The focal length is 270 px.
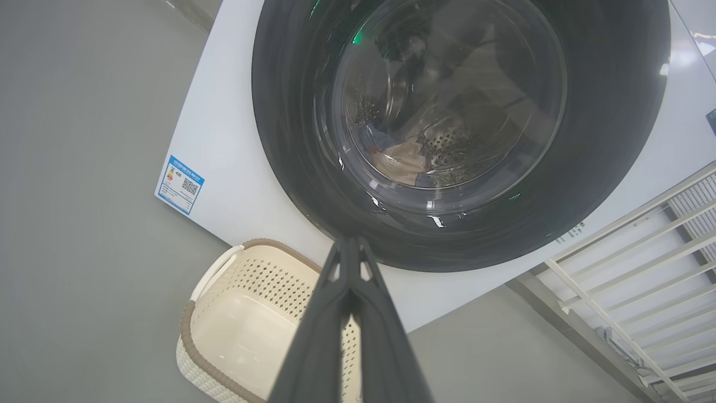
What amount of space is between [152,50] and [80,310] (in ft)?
2.682

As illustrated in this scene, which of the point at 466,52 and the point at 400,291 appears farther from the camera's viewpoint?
the point at 400,291

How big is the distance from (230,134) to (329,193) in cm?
18.1

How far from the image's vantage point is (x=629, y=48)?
0.265 meters

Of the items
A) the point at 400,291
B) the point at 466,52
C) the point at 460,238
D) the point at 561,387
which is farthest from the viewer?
the point at 561,387

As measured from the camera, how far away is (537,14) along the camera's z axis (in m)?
0.290

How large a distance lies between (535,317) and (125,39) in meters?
2.156

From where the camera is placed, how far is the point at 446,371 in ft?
2.543

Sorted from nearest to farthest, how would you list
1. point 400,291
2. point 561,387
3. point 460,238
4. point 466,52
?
point 466,52 < point 460,238 < point 400,291 < point 561,387

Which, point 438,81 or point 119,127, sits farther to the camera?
point 119,127

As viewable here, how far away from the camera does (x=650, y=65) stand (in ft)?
0.867

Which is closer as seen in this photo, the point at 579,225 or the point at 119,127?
the point at 579,225

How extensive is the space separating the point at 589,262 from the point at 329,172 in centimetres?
181.2

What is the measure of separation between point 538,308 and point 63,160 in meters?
2.052

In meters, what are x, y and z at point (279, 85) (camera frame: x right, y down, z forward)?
(-0.103, -0.165, 0.342)

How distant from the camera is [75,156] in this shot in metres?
0.486

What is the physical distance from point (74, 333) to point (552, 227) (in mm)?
679

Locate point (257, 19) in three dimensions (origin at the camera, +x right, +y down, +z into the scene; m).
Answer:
(-0.128, -0.242, 0.327)

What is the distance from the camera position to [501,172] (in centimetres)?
40.5

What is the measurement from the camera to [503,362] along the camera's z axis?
101.1 centimetres

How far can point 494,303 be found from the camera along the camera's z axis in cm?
127.7

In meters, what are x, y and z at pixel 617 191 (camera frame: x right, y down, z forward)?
(0.358, -0.033, 0.368)

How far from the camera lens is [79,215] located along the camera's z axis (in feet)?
1.423
